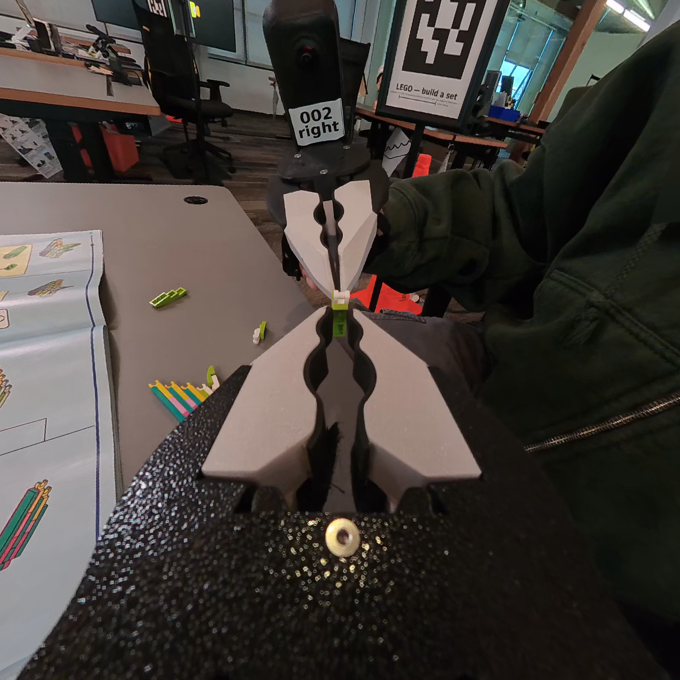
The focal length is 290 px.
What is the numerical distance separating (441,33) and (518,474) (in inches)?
36.07

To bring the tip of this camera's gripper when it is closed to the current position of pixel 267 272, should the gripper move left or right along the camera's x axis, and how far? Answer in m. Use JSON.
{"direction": "left", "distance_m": 0.084}

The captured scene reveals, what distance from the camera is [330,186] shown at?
21.3 cm

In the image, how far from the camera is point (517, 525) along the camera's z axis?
55 mm

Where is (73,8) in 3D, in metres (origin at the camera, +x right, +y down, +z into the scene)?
(-3.896, -4.843, 4.170)

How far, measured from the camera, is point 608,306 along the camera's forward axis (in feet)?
0.61

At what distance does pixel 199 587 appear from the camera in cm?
4.4

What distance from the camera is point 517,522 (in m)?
0.06

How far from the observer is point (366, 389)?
104 millimetres

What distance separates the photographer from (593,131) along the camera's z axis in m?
0.23

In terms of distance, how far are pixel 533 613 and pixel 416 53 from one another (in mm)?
951

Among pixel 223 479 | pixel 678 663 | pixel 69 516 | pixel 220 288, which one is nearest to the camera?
pixel 223 479

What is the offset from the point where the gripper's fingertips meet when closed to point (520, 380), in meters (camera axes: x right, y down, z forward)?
(0.152, 0.050, 0.089)

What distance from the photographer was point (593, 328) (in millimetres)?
190

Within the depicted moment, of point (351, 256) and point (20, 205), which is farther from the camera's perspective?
point (20, 205)

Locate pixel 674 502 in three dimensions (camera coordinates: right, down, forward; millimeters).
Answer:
(176, 86, 150)

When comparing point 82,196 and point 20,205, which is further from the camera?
point 82,196

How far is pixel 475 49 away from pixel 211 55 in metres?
6.61

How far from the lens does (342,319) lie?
0.469ft

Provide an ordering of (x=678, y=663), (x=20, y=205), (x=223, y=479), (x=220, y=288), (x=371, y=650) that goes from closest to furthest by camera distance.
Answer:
(x=371, y=650) < (x=223, y=479) < (x=678, y=663) < (x=220, y=288) < (x=20, y=205)

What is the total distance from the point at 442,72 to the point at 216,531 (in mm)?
920

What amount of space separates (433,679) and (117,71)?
243.3cm

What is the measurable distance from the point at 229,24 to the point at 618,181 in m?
6.04

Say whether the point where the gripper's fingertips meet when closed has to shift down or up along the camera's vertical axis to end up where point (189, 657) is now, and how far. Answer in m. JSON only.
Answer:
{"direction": "down", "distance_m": 0.057}

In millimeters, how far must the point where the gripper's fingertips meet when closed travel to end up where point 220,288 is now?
194

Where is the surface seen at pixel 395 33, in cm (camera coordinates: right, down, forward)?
(13.0, -71.6, 66.8)

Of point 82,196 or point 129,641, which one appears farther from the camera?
point 82,196
